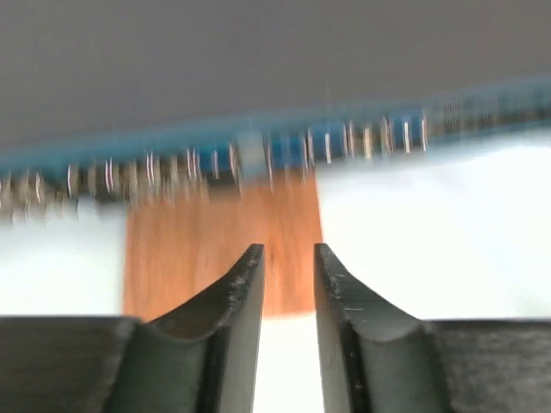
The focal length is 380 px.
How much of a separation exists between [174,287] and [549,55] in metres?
0.372

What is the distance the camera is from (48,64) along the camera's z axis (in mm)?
139

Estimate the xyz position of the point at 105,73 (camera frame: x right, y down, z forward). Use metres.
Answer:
(-0.060, -0.047, 0.137)

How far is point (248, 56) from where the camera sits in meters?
0.135

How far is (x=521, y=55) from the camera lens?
129mm

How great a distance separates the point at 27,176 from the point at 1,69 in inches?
1.61

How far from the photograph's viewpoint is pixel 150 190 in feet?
0.490

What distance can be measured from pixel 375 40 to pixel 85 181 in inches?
4.51

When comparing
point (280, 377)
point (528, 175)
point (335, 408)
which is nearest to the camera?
point (335, 408)

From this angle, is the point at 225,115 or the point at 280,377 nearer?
the point at 225,115

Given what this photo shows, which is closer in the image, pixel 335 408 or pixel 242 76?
pixel 335 408

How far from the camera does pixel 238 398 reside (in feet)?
0.268

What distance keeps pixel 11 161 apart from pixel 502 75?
0.553 ft

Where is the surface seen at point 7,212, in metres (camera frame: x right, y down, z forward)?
(-0.105, 0.003, 0.153)

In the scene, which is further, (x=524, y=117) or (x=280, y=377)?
(x=280, y=377)

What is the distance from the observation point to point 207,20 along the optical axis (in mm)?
142

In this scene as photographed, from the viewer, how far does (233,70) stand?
0.134 m

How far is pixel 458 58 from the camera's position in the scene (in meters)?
0.130

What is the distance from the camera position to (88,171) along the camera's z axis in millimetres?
134

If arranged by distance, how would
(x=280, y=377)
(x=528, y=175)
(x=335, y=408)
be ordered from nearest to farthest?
(x=335, y=408) < (x=280, y=377) < (x=528, y=175)

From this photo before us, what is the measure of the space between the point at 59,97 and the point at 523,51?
0.536 feet

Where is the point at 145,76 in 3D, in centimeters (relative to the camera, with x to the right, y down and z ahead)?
(-4.6, -4.6, 13.5)
